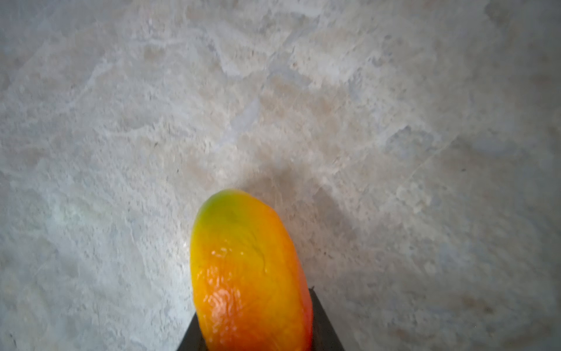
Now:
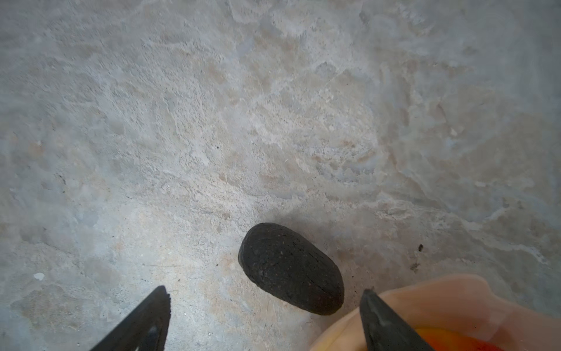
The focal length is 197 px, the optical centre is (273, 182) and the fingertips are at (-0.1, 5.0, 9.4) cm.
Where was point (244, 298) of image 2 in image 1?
out of view
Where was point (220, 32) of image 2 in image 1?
[203, 100]
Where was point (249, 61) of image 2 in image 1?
[253, 144]
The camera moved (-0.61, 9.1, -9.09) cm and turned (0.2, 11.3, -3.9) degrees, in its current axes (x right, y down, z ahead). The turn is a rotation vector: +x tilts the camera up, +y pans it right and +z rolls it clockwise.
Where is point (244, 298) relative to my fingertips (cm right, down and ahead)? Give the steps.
In image 1: out of view, so can't triangulate
Depth by eye ≈ 18.3 cm
Right of the camera ≈ -2.7 cm
Down from the camera ≈ 10.0 cm
From the fingertips = (right, down, depth) − fingertips = (-2.7, 10.0, 18.3) − (-0.1, 5.0, 9.4) = (-2.6, 5.0, 8.9) cm
Between the fingers? no
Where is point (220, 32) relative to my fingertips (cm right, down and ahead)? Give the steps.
In image 1: (203, 100)
Lens distortion: small
With the camera's turn undone = (203, 100) rotated by (-0.2, -11.3, 3.9) degrees = (162, 87)
Disparity in x = 162 − 220 = -58 px
Pixels from centre = 162 − 273 = -111 px
Depth = (focal length × move right − pixels from centre × move ahead) / disparity = (197 × (-0.61) − (-111) × (-9.09)) / (-58) = (-120.17 − 1008.99) / (-58) = -1129.16 / (-58) = 19.5 cm
Right of the camera ≈ -5.3 cm
Down from the camera ≈ -13.9 cm
From the fingertips = (right, down, depth) − fingertips = (-5.3, -13.9, 19.5) − (-0.1, 5.0, 9.4) = (-5.2, -18.9, 10.1) cm
Between the fingers? no
